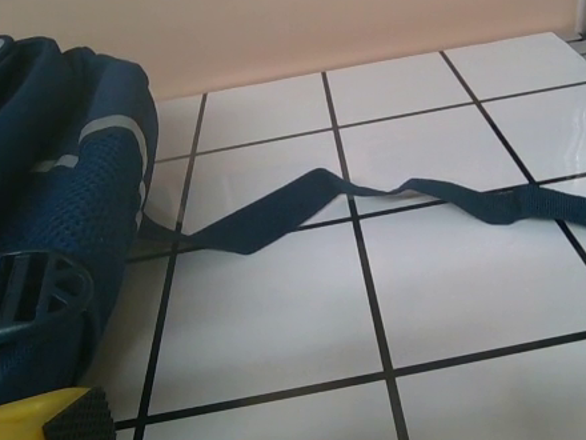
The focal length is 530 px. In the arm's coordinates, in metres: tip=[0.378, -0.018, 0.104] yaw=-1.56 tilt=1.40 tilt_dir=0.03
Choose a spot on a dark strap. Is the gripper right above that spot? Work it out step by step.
Dark strap: pixel (460, 199)
Going straight down, the gripper lands: below the image
Offset right in the image ~ 0.043 m
Offset up in the image ~ 0.177 m
Image right, in the arm's axes = (cos(yaw), sin(yaw)) = (cos(-1.56), sin(-1.56)) = (0.011, -1.000)
Image up, in the arm's axes = (-sin(yaw), cos(yaw)) = (1.000, 0.011)
Move = offset right * image right + offset up * image up = 0.043 * (0.011, -1.000) + 0.177 * (1.000, 0.011) = (0.177, -0.041) m
Goal = tip + move = (0.378, -0.018) + (0.177, -0.041) = (0.555, -0.059) m
Length of the move = sqrt(0.177**2 + (-0.041)**2) = 0.182 m
Lined up (within 0.02 m)? 0.182 >= 0.02, so no
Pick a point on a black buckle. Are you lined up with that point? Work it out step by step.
Black buckle: pixel (13, 291)
Going straight down, the gripper lands: below the image
Offset right in the image ~ -0.100 m
Offset up in the image ~ 0.052 m
Image right, in the arm's axes = (cos(yaw), sin(yaw)) = (cos(-1.56), sin(-1.56)) = (0.011, -1.000)
Image up, in the arm's axes = (-sin(yaw), cos(yaw)) = (1.000, 0.011)
Move = offset right * image right + offset up * image up = -0.100 * (0.011, -1.000) + 0.052 * (1.000, 0.011) = (0.051, 0.101) m
Goal = tip + move = (0.378, -0.018) + (0.051, 0.101) = (0.429, 0.083) m
Length of the move = sqrt(0.051**2 + 0.101**2) = 0.113 m
Lined up (within 0.02 m)? 0.113 >= 0.02, so no
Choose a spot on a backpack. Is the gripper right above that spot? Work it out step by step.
Backpack: pixel (20, 188)
Going straight down, the gripper lands: below the image
Offset right in the image ~ -0.136 m
Offset up in the image ~ 0.118 m
Image right, in the arm's axes = (cos(yaw), sin(yaw)) = (cos(-1.56), sin(-1.56)) = (0.011, -1.000)
Image up, in the arm's axes = (-sin(yaw), cos(yaw)) = (1.000, 0.011)
Move = offset right * image right + offset up * image up = -0.136 * (0.011, -1.000) + 0.118 * (1.000, 0.011) = (0.117, 0.137) m
Goal = tip + move = (0.378, -0.018) + (0.117, 0.137) = (0.495, 0.119) m
Length of the move = sqrt(0.117**2 + 0.137**2) = 0.180 m
Lined up (within 0.02 m)? 0.180 >= 0.02, so no
